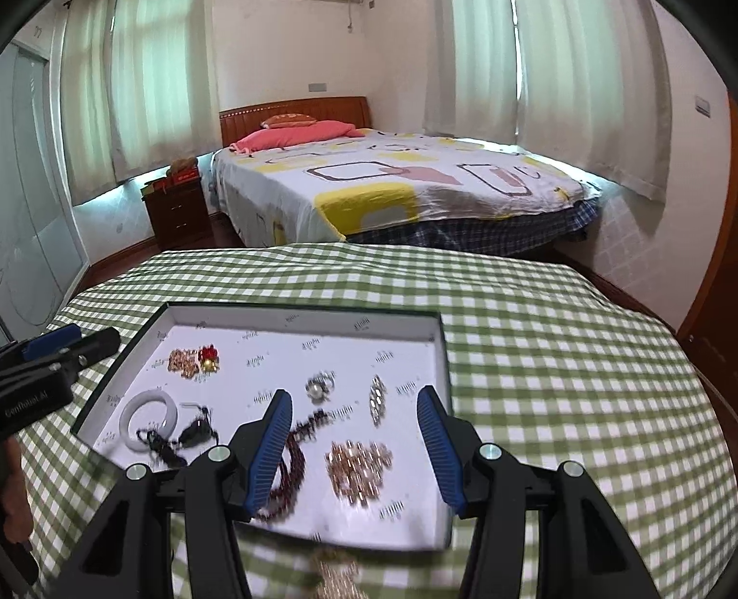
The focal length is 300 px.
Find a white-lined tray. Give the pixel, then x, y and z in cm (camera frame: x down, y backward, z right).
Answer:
(295, 315), at (1.6, -30.1, -7.6)

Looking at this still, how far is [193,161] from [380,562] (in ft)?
7.766

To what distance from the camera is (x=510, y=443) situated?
19.8 centimetres

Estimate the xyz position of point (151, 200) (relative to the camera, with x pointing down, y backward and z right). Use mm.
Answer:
(-735, -1573, -1492)

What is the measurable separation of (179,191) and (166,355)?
195.4 centimetres

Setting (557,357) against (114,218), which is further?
(114,218)

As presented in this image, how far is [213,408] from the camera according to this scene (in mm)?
228

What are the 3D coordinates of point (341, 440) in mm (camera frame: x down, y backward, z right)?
(108, -208, -20)

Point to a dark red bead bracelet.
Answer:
(295, 454)

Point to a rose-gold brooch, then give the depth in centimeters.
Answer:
(360,467), 17.8 centimeters

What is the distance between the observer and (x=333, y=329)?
0.998ft

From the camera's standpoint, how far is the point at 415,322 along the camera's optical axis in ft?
0.946

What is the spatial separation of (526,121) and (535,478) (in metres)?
1.793

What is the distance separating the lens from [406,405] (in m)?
0.234

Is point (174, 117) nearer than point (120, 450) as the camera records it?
No

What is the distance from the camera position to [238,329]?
317 mm

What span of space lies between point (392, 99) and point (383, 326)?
8.543 feet

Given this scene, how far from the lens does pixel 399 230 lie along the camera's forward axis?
0.607 meters

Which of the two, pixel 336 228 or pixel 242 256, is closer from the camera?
pixel 242 256

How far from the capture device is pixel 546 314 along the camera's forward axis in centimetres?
33.0
